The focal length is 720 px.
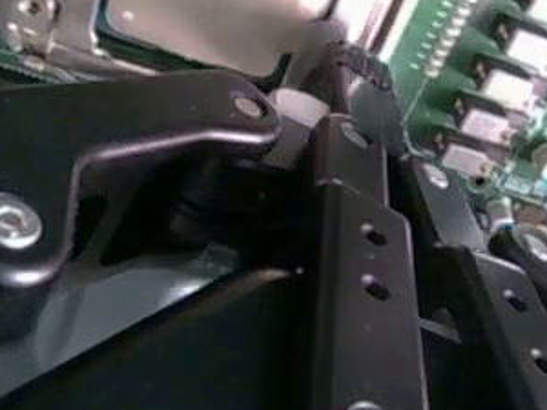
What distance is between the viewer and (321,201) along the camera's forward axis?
98 millimetres

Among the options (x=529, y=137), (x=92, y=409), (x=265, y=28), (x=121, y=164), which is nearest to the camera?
(x=92, y=409)

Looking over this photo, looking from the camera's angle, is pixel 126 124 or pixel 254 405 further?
pixel 126 124

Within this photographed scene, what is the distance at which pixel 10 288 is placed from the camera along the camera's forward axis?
70 mm

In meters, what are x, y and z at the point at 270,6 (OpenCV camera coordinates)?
(-0.001, -0.041, 0.147)

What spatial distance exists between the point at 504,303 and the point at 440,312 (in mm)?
10

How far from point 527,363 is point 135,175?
54 mm

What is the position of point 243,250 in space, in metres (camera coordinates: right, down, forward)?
(-0.005, 0.007, 0.115)

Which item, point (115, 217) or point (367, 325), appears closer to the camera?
point (367, 325)

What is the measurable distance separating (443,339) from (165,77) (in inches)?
2.18

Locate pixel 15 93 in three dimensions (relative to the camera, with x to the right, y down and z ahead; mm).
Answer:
(-33, -14, 91)

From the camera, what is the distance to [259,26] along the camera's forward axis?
15.0 cm

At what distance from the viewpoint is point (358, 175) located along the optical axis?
0.367 ft

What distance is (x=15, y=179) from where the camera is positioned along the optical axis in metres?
0.079

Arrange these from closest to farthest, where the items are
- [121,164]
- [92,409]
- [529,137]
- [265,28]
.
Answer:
[92,409] < [121,164] < [265,28] < [529,137]

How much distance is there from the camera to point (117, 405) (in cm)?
6.7

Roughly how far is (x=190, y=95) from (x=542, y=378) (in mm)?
62

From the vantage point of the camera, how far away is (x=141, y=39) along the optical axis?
154 mm

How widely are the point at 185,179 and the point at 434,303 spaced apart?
4.0 cm

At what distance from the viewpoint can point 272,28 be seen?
15.0 centimetres

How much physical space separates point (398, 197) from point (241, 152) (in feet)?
0.099

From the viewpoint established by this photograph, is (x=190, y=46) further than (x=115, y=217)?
Yes

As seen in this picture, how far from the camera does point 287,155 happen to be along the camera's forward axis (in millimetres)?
117
